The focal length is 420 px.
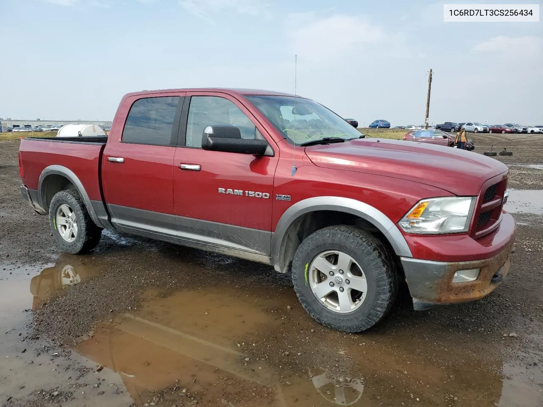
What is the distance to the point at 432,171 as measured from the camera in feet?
9.77

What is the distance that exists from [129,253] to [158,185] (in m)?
1.62

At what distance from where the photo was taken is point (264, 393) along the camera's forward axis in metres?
2.57

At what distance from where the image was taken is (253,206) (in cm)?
361

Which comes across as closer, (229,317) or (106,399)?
(106,399)

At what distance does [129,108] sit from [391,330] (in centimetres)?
357

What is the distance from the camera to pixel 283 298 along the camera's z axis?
157 inches

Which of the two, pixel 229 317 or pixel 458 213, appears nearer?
pixel 458 213

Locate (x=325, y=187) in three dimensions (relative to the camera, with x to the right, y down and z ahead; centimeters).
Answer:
(42, -12, 321)

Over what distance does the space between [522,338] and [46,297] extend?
13.9 feet

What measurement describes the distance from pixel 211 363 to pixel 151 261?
2.44 metres

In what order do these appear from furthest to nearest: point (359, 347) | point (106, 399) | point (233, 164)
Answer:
point (233, 164), point (359, 347), point (106, 399)

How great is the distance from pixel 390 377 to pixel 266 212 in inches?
62.3

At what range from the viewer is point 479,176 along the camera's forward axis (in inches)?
117

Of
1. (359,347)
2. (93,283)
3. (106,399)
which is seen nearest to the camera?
(106,399)

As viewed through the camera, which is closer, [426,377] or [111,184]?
[426,377]

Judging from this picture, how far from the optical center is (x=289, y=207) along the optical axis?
3396 millimetres

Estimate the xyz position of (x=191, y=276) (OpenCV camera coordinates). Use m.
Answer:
(-0.88, 0.80, 4.56)

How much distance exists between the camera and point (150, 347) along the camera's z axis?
313 centimetres

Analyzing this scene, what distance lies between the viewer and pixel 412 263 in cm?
290

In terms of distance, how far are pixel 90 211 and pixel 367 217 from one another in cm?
341

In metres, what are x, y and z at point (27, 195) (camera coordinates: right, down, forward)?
(-3.32, -0.11, 5.65)

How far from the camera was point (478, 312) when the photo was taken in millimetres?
3662
